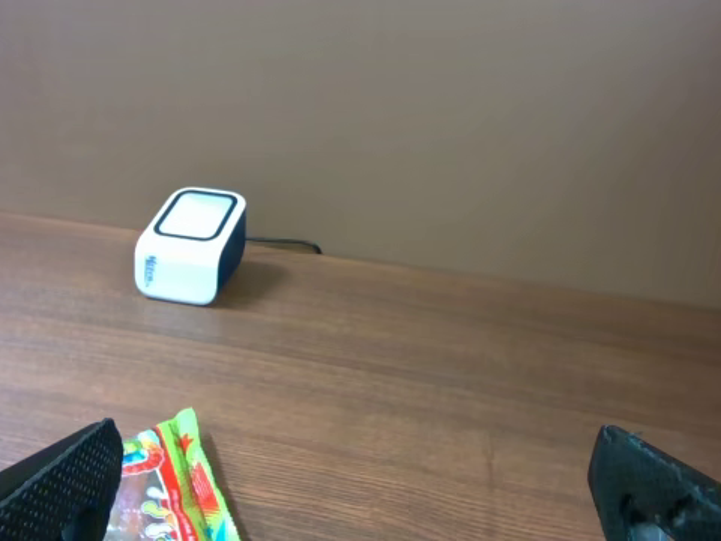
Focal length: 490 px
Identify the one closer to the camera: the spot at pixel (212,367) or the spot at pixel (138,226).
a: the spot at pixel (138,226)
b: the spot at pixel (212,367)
b
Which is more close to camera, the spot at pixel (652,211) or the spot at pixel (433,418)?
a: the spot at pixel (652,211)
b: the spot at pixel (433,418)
b
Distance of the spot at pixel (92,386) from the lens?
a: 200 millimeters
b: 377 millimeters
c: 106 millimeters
b
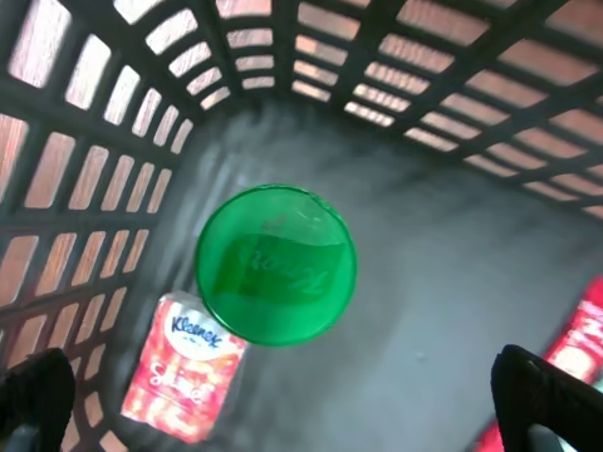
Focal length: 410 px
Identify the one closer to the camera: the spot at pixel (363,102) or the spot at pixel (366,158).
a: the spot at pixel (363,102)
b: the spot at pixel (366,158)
a
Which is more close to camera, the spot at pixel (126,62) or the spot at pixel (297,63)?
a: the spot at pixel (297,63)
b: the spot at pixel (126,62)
b
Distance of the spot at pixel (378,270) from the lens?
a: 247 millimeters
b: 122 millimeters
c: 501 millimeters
a
